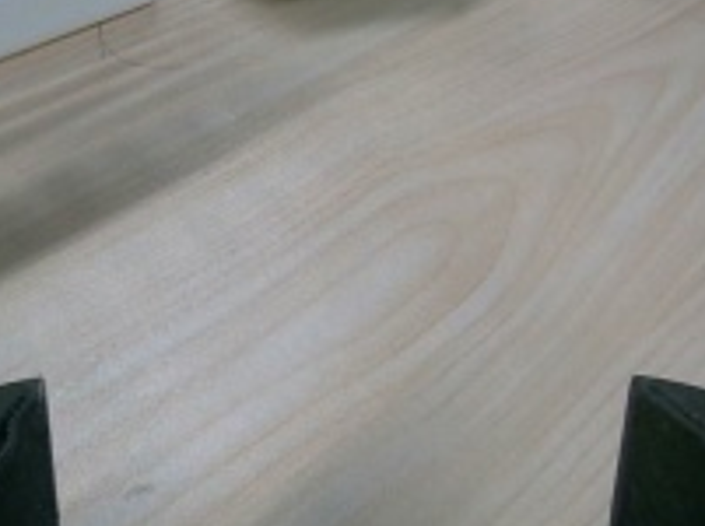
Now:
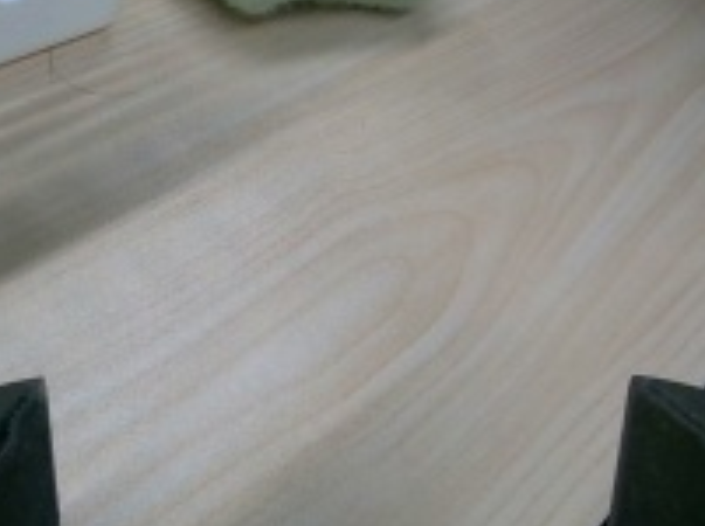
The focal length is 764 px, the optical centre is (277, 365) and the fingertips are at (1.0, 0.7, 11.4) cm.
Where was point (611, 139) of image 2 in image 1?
[654, 103]
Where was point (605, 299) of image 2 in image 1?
[649, 261]
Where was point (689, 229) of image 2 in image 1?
out of view
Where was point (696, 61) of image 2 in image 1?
out of view
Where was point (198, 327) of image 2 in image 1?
[251, 288]
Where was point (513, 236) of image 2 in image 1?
[557, 199]
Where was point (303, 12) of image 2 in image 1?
out of view
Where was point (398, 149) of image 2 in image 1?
[440, 116]
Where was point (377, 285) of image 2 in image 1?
[423, 248]
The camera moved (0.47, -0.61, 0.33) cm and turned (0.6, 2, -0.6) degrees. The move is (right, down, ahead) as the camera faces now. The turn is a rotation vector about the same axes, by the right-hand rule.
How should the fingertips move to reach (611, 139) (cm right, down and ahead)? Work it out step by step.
Same point in image 1: (654, 103)
Lens distortion: small
With the camera's turn undone = (654, 103) rotated by (-0.6, -2, 0.6) degrees = (623, 120)
Disparity in y = 120 - 139 = -19 px
Pixels from centre = 120 - 365 = -245 px
Depth = (focal length · move down - pixels from centre · move ahead) / disparity = (764 · (-0.61) - (-245) · 0.33) / (-19) = (-466.04 - (-80.85)) / (-19) = -385.19 / (-19) = 20.3 cm
Right of the camera = (x - centre x) · depth / focal length = (611 - 277) · 20.3 / 764 = 8.9 cm
Down from the camera = (y - centre y) · depth / focal length = (139 - 365) · 20.3 / 764 = -6.0 cm
Offset = (right, down, depth) - fingertips = (8.9, -6.0, 20.3) - (1.0, 0.7, 11.4) = (7.9, -6.7, 8.9) cm
Would closing now pinch that exact spot? no
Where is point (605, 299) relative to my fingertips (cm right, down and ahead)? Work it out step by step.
Same point in image 1: (649, 261)
Lens distortion: small
With the camera's turn undone = (649, 261) rotated by (-0.6, -2, 0.6) degrees = (617, 274)
Disparity in y = 274 - 299 = -25 px
Pixels from centre = 274 - 365 = -91 px
Depth = (focal length · move down - pixels from centre · move ahead) / disparity = (764 · (-0.61) - (-91) · 0.33) / (-25) = (-466.04 - (-30.03)) / (-25) = -436.01 / (-25) = 17.4 cm
Right of the camera = (x - centre x) · depth / focal length = (605 - 277) · 17.4 / 764 = 7.5 cm
Down from the camera = (y - centre y) · depth / focal length = (299 - 365) · 17.4 / 764 = -1.5 cm
Offset = (right, down, depth) - fingertips = (7.5, -1.5, 17.4) - (1.0, 0.7, 11.4) = (6.5, -2.2, 6.0) cm
Would closing now pinch that exact spot? no
